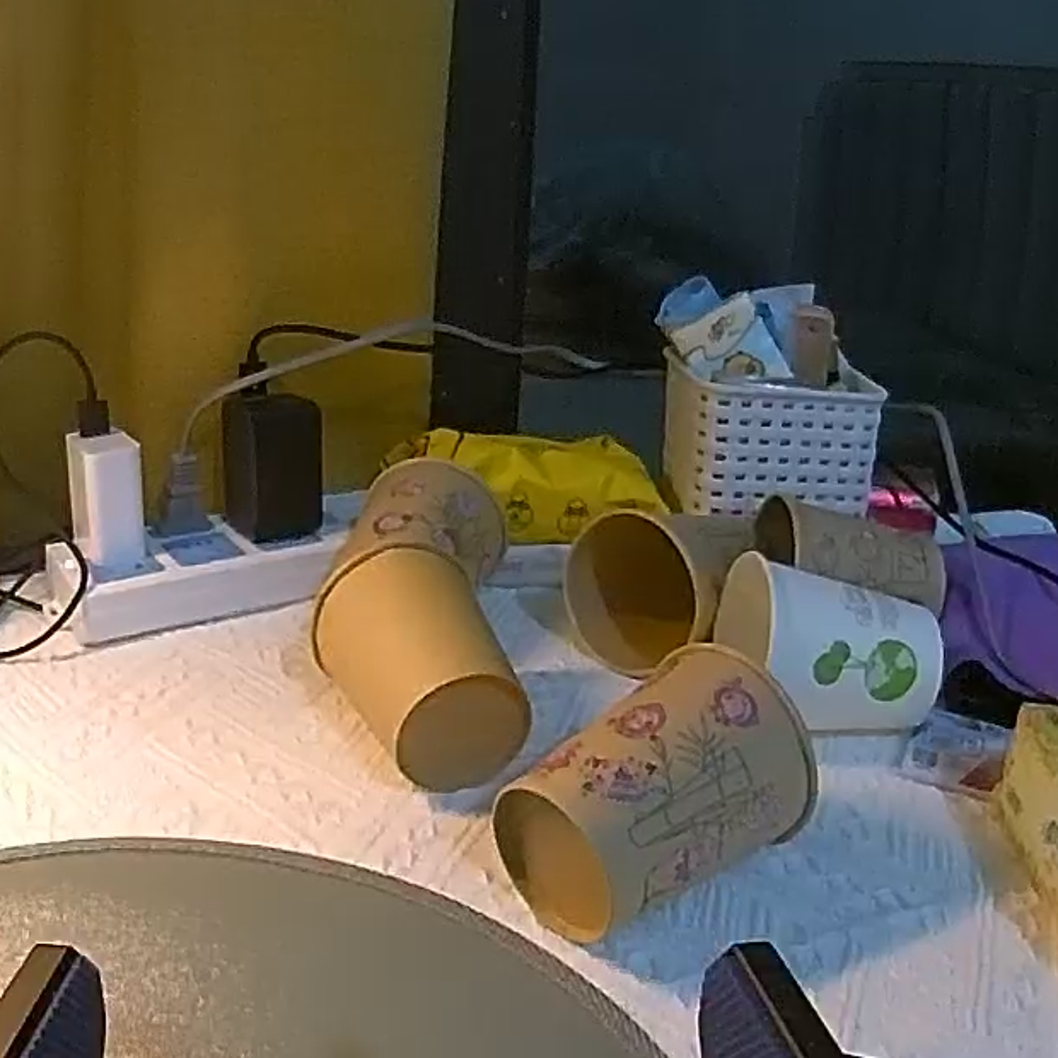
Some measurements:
The physical width of the cartoon-printed cup at (693, 773) comes out to 58 millimeters.
Comparing how far the cartoon-printed cup at (693, 773) and the white basket are from the camera, the nearer is the cartoon-printed cup.
The object referred to as the cartoon-printed cup at (693, 773) is roughly 103 millimeters long.
